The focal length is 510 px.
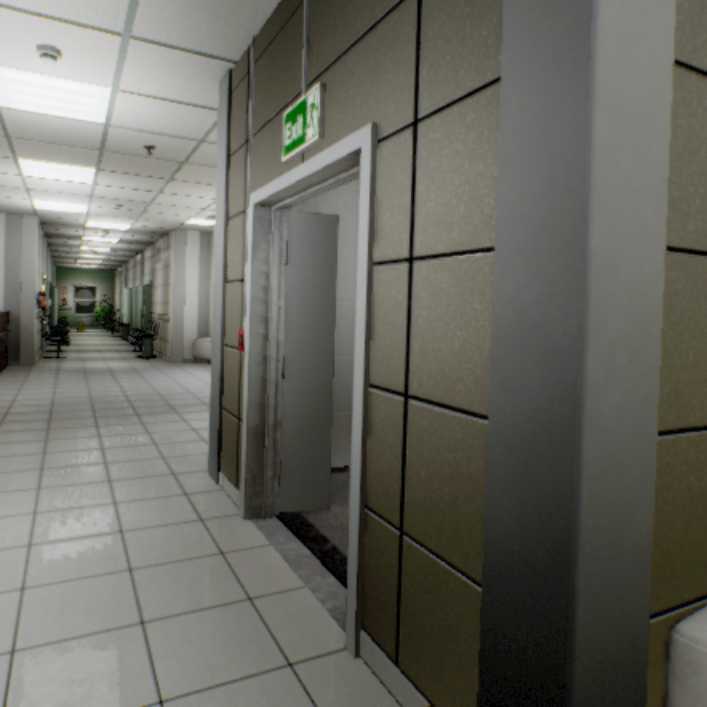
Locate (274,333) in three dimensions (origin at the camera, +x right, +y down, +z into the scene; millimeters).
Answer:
(-543, -143, 3394)

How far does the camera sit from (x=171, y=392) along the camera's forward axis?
26.7ft

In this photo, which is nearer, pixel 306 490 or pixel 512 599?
pixel 512 599

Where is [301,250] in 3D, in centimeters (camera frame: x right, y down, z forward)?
(-37, -72, 346)

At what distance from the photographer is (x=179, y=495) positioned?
3812mm

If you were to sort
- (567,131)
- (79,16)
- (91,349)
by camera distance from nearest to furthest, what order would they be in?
(567,131)
(79,16)
(91,349)

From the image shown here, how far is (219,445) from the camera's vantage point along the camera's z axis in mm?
4069

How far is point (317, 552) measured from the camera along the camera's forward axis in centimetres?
307

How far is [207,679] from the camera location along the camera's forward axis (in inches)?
78.6

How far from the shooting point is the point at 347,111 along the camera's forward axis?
7.42ft

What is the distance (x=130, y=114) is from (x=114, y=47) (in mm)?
1361

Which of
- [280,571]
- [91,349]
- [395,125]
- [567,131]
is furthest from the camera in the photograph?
[91,349]

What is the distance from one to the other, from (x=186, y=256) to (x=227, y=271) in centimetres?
908

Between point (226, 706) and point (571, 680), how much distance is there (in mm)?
1210

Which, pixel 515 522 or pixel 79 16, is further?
pixel 79 16

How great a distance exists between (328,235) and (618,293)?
2458mm

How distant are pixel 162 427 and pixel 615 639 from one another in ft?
17.3

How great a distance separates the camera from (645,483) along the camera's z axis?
4.65 feet

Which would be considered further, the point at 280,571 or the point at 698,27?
the point at 280,571

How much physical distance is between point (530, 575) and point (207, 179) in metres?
7.14

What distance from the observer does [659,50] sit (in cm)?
132

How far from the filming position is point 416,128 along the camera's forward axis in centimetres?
183

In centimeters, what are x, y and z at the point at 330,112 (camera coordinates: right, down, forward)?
(-12, -117, 241)
